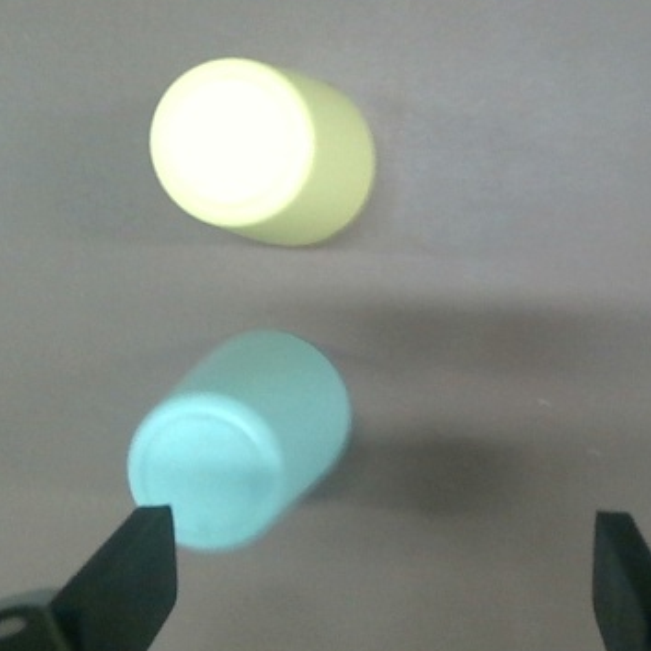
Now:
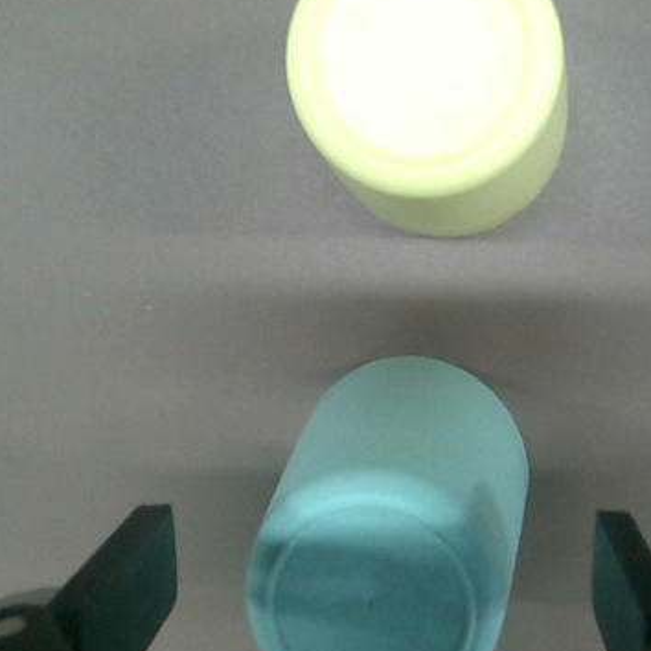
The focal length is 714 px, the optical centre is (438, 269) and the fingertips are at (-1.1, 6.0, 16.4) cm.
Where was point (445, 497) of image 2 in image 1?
[250, 413]
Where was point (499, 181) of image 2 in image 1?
[285, 216]
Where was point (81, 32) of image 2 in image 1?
[33, 98]
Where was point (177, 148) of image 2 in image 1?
[102, 180]
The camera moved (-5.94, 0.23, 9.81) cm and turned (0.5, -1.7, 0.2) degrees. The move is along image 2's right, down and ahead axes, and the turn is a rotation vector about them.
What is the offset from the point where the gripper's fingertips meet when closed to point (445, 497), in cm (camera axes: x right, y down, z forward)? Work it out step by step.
Same point in image 1: (250, 413)
Lens distortion: small
With the camera's turn undone = (250, 413) rotated by (-0.5, 1.7, -0.2) degrees = (273, 419)
Shift in x = 273 − 445 = -172 px
Pixels from centre = 273 − 438 = -165 px
Depth = (focal length × move right − pixels from centre × move ahead) ÷ shift = (714 × (-5.94) − (-165) × 9.81) ÷ (-172) = (-4241.16 − (-1618.65)) ÷ (-172) = -2622.51 ÷ (-172) = 15.2 cm
Right of the camera = (x − centre x) × depth ÷ focal length = (445 − 438) × 15.2 ÷ 714 = 0.1 cm
Down from the camera = (y − centre y) × depth ÷ focal length = (497 − 269) × 15.2 ÷ 714 = 4.9 cm
From the fingertips = (right, down, depth) − fingertips = (0.1, 4.9, 15.2) − (-1.1, 6.0, 16.4) = (1.2, -1.1, -1.2) cm
Would the fingertips close on that exact spot? maybe
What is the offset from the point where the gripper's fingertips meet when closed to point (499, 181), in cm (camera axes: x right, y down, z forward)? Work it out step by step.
Same point in image 1: (285, 216)
Lens distortion: small
With the camera's turn undone = (285, 216) rotated by (-0.5, 1.7, -0.2) degrees = (307, 223)
Shift in x = 307 − 499 = -192 px
Pixels from centre = 307 − 438 = -131 px
Depth = (focal length × move right − pixels from centre × move ahead) ÷ shift = (714 × (-5.94) − (-131) × 9.81) ÷ (-192) = (-4241.16 − (-1285.11)) ÷ (-192) = -2956.05 ÷ (-192) = 15.4 cm
Right of the camera = (x − centre x) × depth ÷ focal length = (499 − 438) × 15.4 ÷ 714 = 1.3 cm
Down from the camera = (y − centre y) × depth ÷ focal length = (181 − 269) × 15.4 ÷ 714 = -1.9 cm
From the fingertips = (right, down, depth) − fingertips = (1.3, -1.9, 15.4) − (-1.1, 6.0, 16.4) = (2.4, -7.9, -1.0) cm
Would the fingertips close on that exact spot? no
